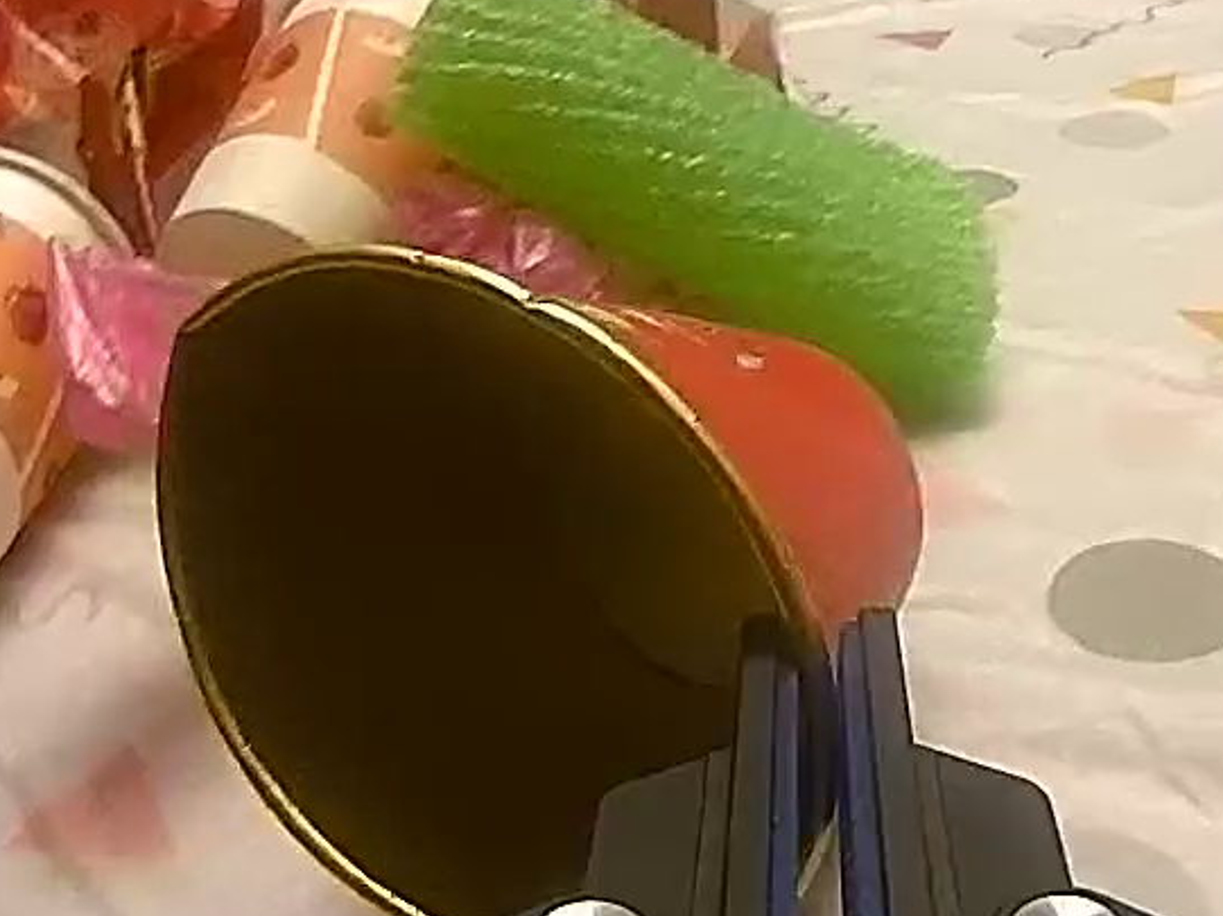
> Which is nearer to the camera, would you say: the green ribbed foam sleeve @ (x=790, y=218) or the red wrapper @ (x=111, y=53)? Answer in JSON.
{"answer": "green ribbed foam sleeve"}
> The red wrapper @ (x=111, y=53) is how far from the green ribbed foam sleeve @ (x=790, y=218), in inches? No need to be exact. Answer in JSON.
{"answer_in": 7}
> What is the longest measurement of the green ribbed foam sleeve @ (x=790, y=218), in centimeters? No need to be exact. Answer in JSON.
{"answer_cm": 12}
